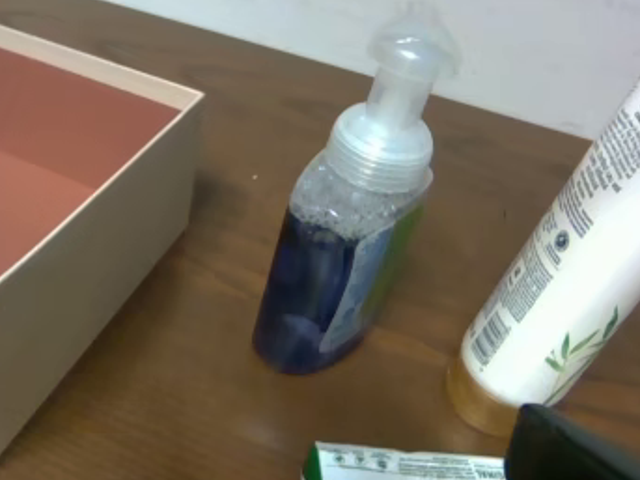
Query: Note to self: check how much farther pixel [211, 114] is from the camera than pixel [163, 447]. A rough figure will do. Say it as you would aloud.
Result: Twenty-three centimetres.
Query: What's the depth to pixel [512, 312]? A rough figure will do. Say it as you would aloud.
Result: Twenty-eight centimetres.
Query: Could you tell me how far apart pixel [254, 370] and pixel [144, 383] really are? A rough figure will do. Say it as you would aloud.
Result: Six centimetres.
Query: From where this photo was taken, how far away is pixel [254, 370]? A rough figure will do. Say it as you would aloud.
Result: Thirty centimetres.
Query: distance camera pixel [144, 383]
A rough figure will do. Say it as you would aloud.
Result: Twenty-eight centimetres.
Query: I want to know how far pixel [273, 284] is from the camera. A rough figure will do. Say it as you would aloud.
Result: Twenty-eight centimetres.
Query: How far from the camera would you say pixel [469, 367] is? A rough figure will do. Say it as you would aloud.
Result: Thirty centimetres.
